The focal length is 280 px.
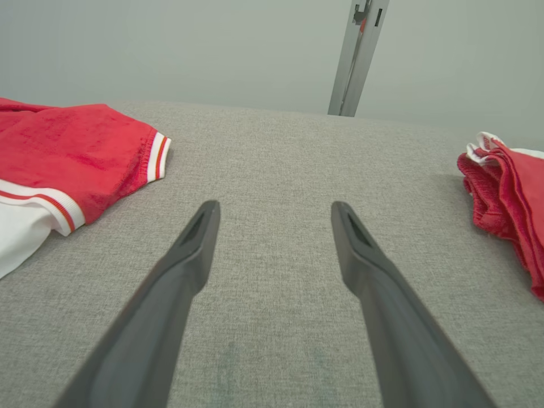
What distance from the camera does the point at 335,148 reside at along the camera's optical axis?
32.6 centimetres

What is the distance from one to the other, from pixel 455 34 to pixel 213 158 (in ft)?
2.230

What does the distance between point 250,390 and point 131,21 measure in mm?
722

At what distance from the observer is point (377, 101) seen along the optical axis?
28.01 inches

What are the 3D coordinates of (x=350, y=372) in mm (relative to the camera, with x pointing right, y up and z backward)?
(44, -94, -155)

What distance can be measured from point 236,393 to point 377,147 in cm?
29.9

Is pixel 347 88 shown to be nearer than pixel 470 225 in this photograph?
No

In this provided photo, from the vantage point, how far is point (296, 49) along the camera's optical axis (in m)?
0.623

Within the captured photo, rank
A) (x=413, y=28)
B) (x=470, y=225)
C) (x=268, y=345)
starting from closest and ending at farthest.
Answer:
(x=268, y=345)
(x=470, y=225)
(x=413, y=28)

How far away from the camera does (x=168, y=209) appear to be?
0.225m

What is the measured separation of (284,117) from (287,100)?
13.26 inches

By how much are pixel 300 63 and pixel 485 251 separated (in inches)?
22.55

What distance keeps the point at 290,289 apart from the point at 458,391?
0.137 metres

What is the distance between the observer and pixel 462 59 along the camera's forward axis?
646mm

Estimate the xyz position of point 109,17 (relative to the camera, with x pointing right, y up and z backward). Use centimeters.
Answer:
(-35.6, 40.9, -56.5)

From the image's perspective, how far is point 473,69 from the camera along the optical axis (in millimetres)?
661

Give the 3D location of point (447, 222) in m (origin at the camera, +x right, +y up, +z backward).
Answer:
(0.157, -0.016, -0.244)

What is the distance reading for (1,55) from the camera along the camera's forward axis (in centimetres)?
60.1

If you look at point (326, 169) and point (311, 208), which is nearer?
point (311, 208)

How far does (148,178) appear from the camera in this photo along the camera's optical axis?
0.244m

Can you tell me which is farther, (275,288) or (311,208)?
(311,208)

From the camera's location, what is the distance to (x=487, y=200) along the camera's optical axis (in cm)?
23.4

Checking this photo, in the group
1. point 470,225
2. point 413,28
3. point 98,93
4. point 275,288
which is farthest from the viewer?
point 98,93
